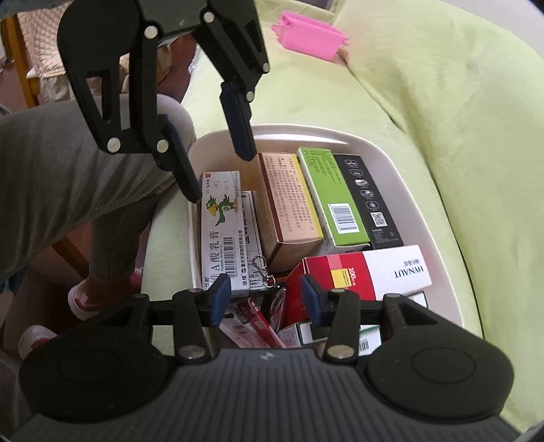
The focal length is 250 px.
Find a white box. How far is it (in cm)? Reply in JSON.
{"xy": [223, 252], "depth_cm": 21.4}
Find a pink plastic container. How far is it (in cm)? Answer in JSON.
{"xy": [303, 34], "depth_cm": 71.2}
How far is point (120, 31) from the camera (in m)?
0.08
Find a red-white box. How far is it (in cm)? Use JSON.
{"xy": [373, 273], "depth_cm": 19.8}
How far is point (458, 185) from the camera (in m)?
0.44
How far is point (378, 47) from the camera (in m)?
0.67
